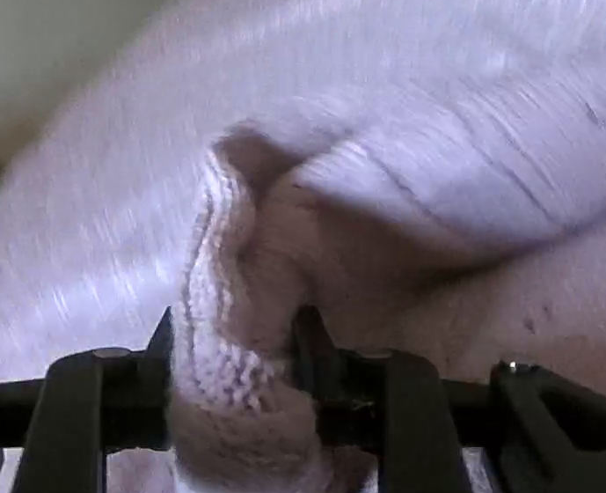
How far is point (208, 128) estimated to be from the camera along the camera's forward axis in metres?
0.515

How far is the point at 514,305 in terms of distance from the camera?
226 millimetres

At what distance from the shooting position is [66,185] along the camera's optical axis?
62.2 cm

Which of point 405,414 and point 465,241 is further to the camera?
point 465,241

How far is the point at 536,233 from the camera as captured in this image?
8.62 inches

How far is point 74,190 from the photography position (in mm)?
596

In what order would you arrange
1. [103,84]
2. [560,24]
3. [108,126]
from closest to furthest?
1. [560,24]
2. [108,126]
3. [103,84]

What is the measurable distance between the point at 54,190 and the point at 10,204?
99 millimetres

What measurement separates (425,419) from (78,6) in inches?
82.55

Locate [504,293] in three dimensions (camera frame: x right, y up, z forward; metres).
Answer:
(0.072, -0.018, 0.227)

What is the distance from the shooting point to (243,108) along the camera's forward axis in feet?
1.669

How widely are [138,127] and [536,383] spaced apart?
1.893 feet

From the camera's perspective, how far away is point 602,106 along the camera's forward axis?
19.7 cm

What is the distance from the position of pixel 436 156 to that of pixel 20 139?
5.830 feet

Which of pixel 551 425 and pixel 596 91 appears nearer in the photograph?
pixel 551 425

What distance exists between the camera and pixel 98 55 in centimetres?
194.4

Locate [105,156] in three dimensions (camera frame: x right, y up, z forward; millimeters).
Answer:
(-191, 86, 615)

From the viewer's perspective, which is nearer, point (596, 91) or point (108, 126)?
point (596, 91)

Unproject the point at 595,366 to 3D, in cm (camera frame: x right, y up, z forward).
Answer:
(9.4, -4.0, 19.5)

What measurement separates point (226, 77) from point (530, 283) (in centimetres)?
41.7

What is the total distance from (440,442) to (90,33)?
2.086 metres

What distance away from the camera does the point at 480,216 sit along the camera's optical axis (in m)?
0.208

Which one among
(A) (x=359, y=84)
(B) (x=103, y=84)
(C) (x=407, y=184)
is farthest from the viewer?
(B) (x=103, y=84)
